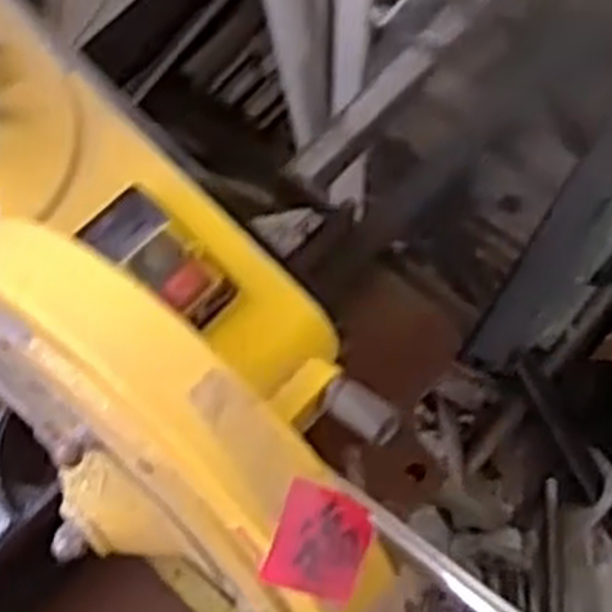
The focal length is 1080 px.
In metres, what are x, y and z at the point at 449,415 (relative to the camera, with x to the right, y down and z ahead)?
(0.192, 0.152, 1.535)

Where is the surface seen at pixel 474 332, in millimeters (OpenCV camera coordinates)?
(133, 22, 913)

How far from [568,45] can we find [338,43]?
0.213m

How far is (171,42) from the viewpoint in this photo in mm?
1667

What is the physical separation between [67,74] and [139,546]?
287mm

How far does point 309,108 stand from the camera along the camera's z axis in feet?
3.386

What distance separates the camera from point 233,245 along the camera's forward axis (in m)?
0.636

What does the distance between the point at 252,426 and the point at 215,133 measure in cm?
128.7

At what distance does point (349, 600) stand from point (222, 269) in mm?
209

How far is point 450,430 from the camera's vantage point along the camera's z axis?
153.0 cm

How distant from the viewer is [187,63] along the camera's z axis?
5.519 feet

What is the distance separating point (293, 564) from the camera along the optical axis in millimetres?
495

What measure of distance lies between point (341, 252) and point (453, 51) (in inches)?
10.36

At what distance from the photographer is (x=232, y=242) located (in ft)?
2.086

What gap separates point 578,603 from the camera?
147.3 centimetres

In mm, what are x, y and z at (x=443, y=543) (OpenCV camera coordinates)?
(179, 320, 1492)

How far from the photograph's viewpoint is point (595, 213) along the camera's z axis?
0.932 m
